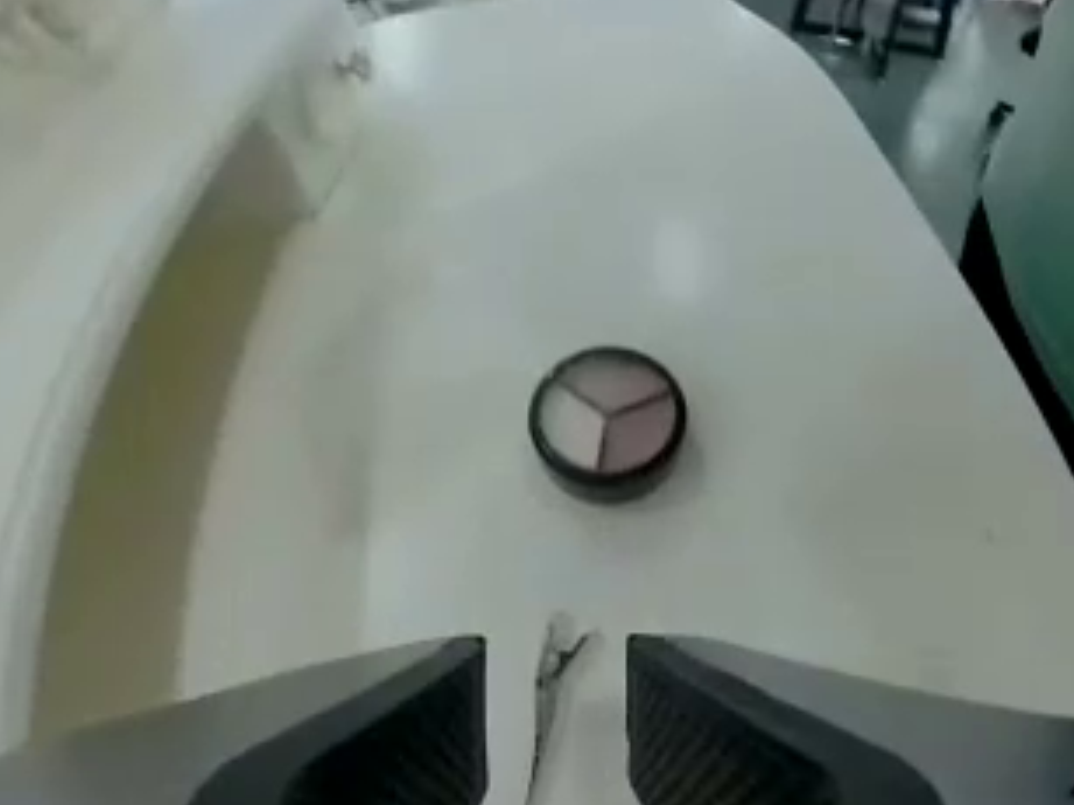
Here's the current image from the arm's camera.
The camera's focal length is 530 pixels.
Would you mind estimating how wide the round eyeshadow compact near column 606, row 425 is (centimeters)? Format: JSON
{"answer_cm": 5}
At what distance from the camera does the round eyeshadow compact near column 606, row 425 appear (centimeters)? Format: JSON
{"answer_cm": 16}
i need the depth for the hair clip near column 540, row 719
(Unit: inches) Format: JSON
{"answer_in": 5}
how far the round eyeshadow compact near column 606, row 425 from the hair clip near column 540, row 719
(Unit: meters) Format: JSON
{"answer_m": 0.09}
